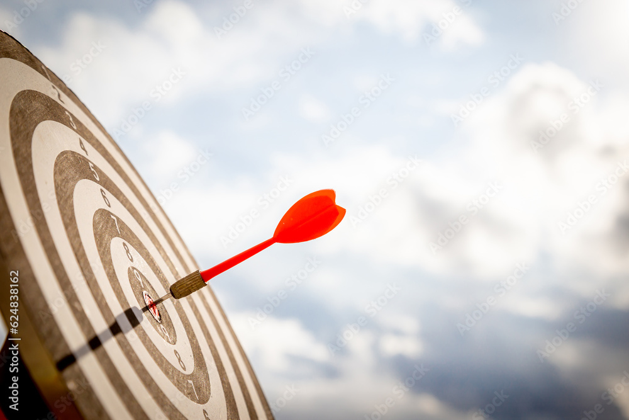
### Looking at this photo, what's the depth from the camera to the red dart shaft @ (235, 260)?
21.9 centimetres

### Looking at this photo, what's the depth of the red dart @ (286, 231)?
22.9 centimetres

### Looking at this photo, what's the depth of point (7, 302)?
14.2 centimetres

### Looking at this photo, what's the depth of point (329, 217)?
22.5 centimetres

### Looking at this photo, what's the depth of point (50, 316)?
14.7 centimetres

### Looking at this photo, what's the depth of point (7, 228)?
15.0 centimetres

